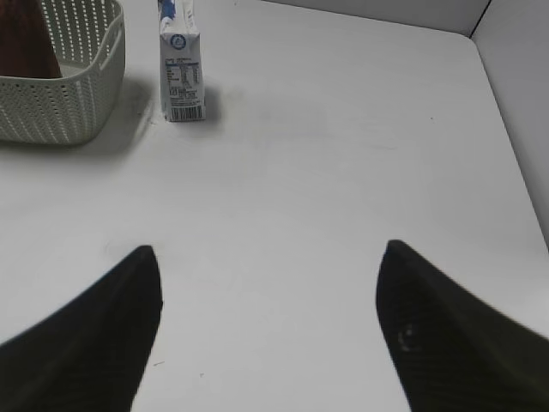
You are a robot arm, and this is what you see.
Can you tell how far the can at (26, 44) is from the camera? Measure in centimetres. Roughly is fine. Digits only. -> 37
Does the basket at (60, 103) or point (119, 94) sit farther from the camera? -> point (119, 94)
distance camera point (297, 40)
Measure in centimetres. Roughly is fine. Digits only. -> 57
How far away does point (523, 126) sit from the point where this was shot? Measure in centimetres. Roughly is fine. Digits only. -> 47
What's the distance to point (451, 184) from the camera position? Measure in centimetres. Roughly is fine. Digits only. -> 43
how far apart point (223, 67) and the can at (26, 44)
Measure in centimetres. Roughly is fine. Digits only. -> 21
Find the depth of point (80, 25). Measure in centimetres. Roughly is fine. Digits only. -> 45
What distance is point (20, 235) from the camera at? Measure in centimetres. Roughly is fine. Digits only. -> 35
